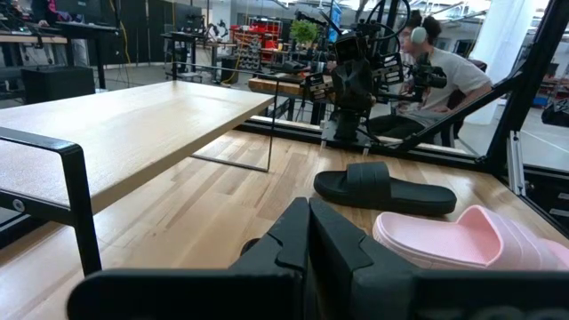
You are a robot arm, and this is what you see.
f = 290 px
By my estimate, point (244, 226) is 40cm from the camera.
Looking at point (133, 40) and point (152, 175), what sits nearer the lens is point (152, 175).
The distance between the lens and point (168, 113) is 33cm.
Of point (341, 265) and point (330, 158), the camera is closer to point (341, 265).
